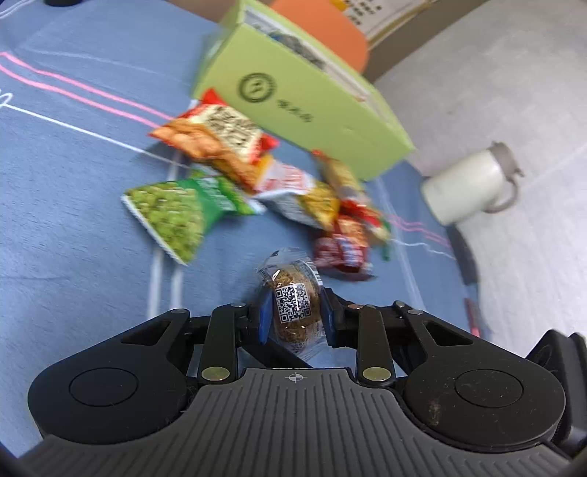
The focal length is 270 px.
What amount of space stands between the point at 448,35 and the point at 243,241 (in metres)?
1.225

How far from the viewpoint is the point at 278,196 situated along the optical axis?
20.6 cm

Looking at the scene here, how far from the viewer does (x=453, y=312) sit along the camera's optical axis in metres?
0.443

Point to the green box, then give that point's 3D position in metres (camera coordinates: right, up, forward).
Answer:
[305,110], at (0.006, 0.129, 0.273)

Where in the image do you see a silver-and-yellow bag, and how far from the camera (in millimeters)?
(301, 195), 212 millimeters

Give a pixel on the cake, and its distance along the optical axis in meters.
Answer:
(295, 305), 0.142 meters

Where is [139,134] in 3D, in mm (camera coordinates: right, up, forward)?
(-121, 73, 173)

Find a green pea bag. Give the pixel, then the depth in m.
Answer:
(176, 213), 0.145 m

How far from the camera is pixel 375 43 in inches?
36.83

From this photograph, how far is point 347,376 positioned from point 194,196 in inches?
5.14

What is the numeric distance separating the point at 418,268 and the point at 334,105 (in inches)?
11.15

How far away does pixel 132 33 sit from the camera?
20.7 centimetres

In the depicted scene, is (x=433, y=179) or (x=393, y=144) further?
(x=433, y=179)

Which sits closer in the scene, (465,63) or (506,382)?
(506,382)

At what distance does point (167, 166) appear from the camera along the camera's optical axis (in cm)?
18.0

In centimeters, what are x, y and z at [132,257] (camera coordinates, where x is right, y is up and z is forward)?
(-9.5, -1.5, 13.5)

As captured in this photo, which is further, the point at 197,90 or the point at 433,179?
the point at 433,179

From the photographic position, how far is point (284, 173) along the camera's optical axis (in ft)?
0.738

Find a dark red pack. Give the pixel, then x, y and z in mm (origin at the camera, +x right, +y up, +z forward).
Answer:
[341, 250], at (36, -16, 234)

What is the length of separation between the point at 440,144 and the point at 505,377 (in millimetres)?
898

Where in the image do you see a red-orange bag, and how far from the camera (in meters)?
(217, 139), 0.176 meters

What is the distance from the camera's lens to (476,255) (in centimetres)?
62.0

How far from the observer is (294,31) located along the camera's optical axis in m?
0.315
